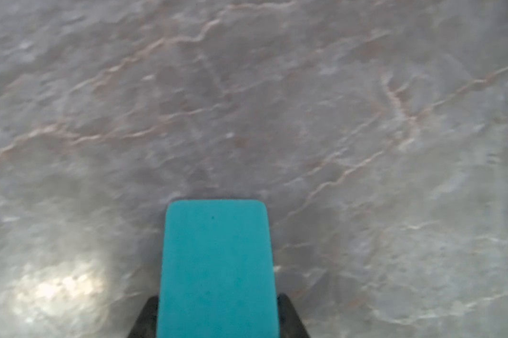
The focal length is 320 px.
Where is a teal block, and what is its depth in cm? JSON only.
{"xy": [196, 329], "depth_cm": 7.3}
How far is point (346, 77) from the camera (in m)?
0.099
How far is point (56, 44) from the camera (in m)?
0.089
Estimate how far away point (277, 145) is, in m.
0.099
